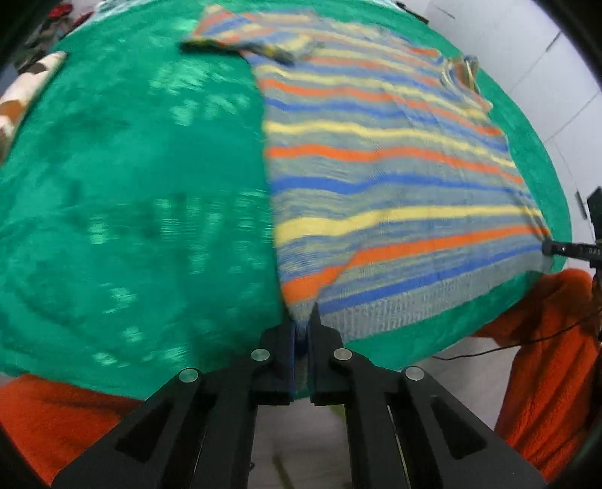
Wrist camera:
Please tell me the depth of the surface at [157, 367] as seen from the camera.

Approximately 11.5 cm.

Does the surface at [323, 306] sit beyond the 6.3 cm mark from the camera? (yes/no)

yes

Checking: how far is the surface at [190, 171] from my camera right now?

It's roughly 12.8 cm from the lens.

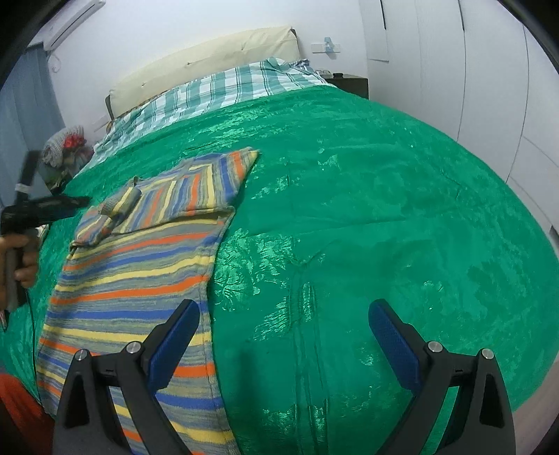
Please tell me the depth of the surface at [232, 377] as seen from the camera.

Approximately 12.8 cm.

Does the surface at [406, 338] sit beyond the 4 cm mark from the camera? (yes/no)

yes

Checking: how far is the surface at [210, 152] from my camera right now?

It's roughly 40.7 cm from the lens.

